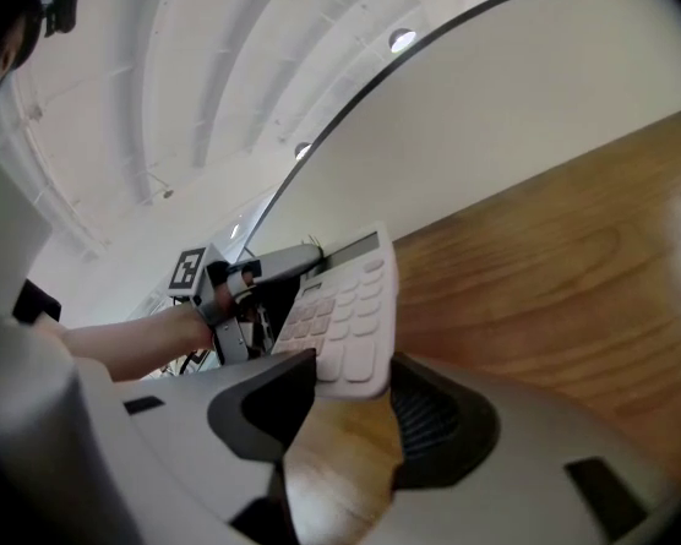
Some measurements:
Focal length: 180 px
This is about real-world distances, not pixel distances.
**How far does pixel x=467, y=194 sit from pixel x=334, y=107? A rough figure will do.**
Roughly 562 cm

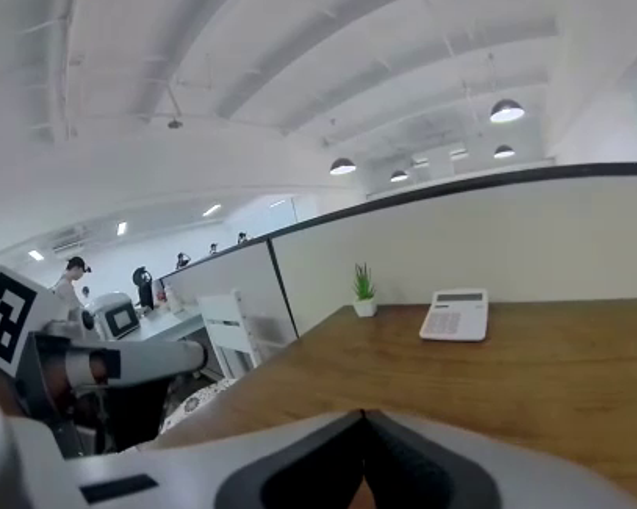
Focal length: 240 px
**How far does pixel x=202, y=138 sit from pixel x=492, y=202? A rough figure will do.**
Roughly 477 cm

